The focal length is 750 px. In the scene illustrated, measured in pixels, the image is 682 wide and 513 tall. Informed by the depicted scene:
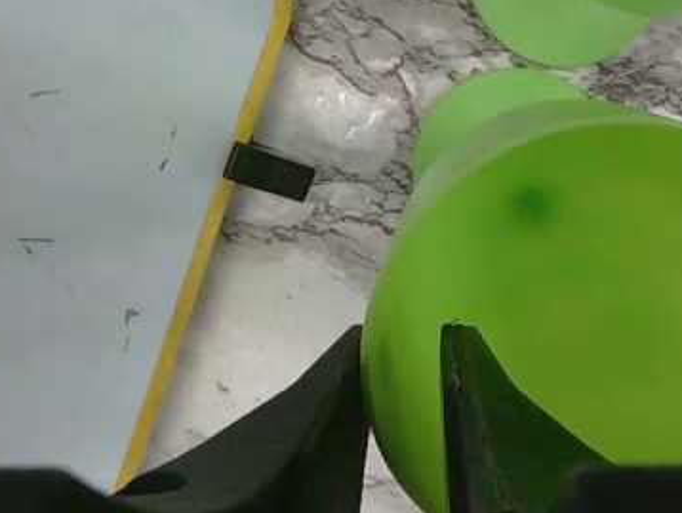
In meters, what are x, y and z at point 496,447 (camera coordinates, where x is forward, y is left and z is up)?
(0.083, -0.018, -0.022)

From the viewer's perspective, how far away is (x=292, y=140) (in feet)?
0.937

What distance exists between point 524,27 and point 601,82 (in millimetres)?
36

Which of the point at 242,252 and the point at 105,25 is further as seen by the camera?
the point at 242,252

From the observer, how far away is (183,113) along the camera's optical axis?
9.88 inches

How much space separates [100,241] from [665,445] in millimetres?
182

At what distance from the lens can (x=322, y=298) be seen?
11.54 inches

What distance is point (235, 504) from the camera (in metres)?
0.063

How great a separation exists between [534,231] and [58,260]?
14.9cm

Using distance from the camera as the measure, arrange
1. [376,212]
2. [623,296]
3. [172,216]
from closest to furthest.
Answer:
[623,296] → [172,216] → [376,212]

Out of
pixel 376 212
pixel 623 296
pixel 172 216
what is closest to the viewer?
pixel 623 296

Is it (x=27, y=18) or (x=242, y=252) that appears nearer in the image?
(x=27, y=18)

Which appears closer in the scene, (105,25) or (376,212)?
(105,25)

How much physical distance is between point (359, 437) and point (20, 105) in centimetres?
15.4

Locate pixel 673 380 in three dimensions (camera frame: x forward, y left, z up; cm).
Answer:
(16.1, -7.5, -2.8)

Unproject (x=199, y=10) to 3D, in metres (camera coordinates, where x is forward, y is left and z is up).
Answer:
(0.243, 0.044, 0.078)

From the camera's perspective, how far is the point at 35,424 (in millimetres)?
260

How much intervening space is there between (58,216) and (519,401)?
184 millimetres

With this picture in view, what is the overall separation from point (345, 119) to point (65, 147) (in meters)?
0.097

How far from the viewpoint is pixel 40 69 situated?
0.229 meters

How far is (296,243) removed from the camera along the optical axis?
0.291m

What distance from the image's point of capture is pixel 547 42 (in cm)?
26.9

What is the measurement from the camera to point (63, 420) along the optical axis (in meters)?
0.263
